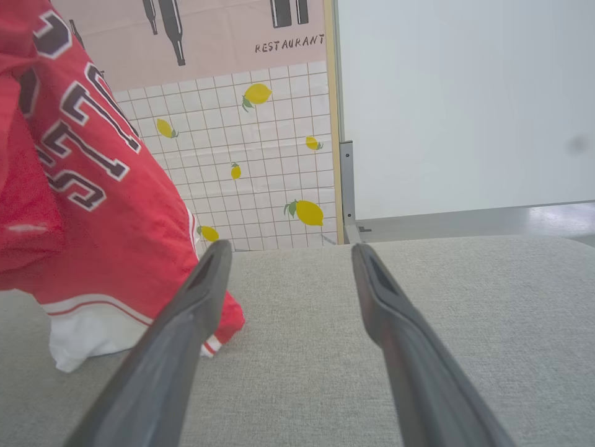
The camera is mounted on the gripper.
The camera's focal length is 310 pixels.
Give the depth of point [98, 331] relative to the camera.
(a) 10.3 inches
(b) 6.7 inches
(a) 10.3 inches
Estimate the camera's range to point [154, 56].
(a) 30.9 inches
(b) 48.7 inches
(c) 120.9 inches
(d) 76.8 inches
(a) 30.9 inches
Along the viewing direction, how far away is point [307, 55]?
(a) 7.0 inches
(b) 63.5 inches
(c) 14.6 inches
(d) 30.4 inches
(d) 30.4 inches
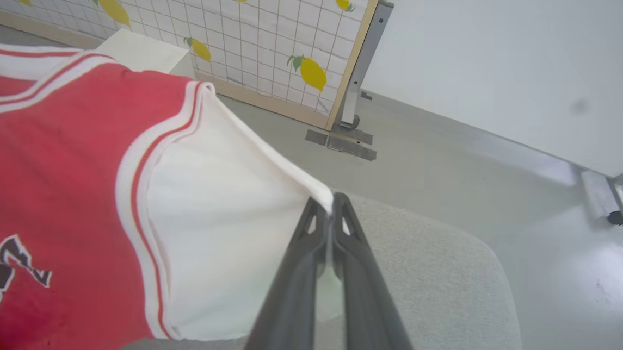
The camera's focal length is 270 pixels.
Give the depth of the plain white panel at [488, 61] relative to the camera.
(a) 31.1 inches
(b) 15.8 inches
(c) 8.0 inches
(a) 31.1 inches
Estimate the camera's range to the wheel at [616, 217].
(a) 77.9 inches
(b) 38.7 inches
(b) 38.7 inches
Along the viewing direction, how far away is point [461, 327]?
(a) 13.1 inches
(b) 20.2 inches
(a) 13.1 inches
